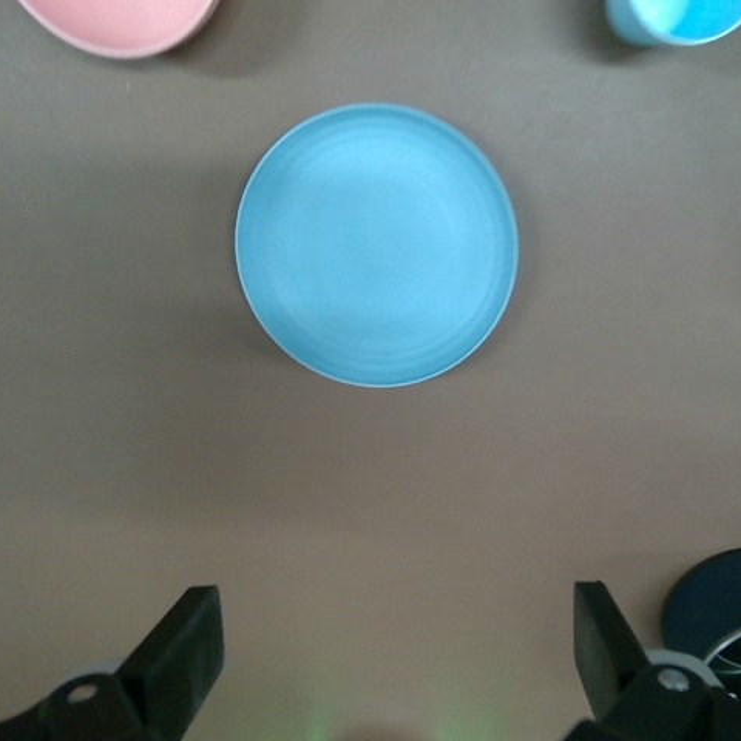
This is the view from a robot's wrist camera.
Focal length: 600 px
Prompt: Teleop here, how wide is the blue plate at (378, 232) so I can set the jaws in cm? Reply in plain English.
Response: That'd be about 20.3 cm.

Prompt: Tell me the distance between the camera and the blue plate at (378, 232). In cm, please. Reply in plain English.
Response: Its depth is about 43.7 cm.

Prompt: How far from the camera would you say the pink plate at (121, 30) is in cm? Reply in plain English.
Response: About 36.9 cm from the camera.

